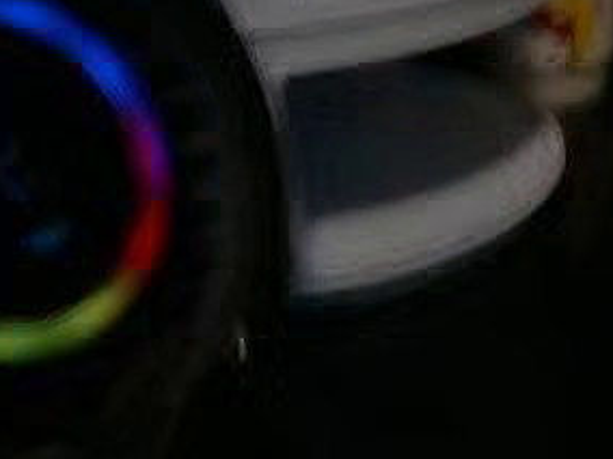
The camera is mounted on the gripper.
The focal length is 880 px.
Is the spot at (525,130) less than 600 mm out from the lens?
yes
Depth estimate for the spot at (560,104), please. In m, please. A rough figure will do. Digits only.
0.49
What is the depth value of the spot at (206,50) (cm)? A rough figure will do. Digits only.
23
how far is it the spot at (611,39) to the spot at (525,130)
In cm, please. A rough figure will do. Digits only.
12
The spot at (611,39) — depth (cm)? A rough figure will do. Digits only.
49
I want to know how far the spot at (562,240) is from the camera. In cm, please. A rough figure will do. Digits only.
36
